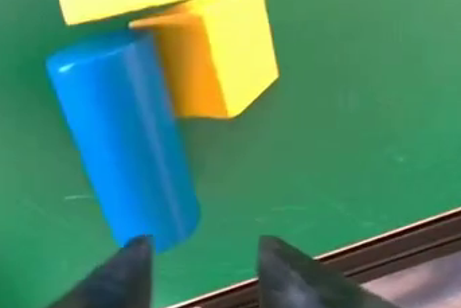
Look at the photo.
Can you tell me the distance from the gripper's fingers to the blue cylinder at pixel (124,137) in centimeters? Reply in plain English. roughly 3.9 centimeters
